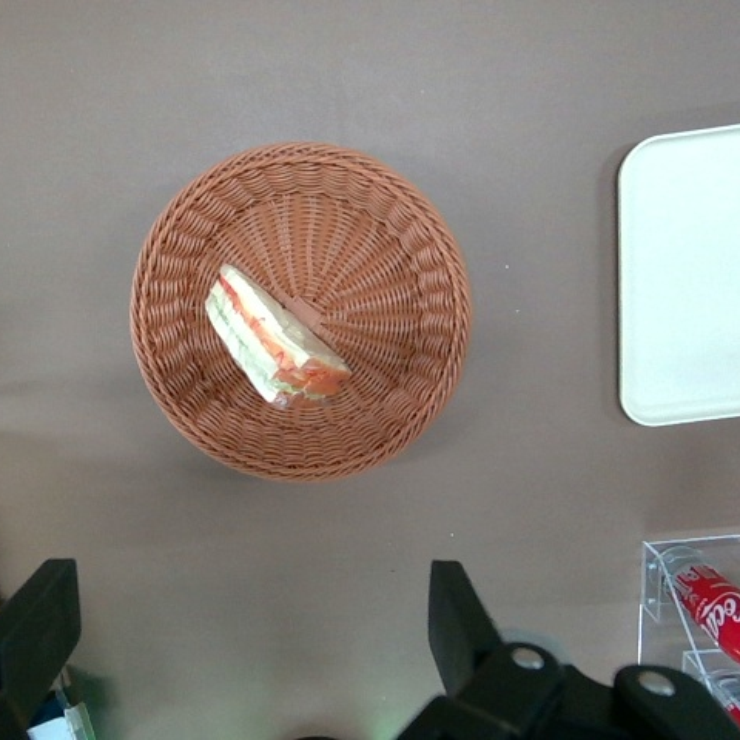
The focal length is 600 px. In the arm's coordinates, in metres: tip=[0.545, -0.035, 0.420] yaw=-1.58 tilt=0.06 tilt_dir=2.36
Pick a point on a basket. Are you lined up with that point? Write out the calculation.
Basket: at (318, 222)
Going straight down, the gripper lands at: (302, 365)
Gap right in the image ≈ 0.012 m
Gap up in the image ≈ 0.109 m
Image right, in the arm's axes = (cos(yaw), sin(yaw)) = (cos(-1.58), sin(-1.58)) = (-0.009, -1.000)
Image up, in the arm's axes = (-sin(yaw), cos(yaw)) = (1.000, -0.009)
Move = gap right * image right + gap up * image up = 0.012 * (-0.009, -1.000) + 0.109 * (1.000, -0.009) = (0.109, -0.013) m
New position = tip + move = (0.545, -0.035) + (0.109, -0.013) = (0.654, -0.048) m
Length of the move = sqrt(0.109^2 + (-0.013)^2) = 0.110 m
Lined up (within 0.02 m)? 0.110 >= 0.02, so no
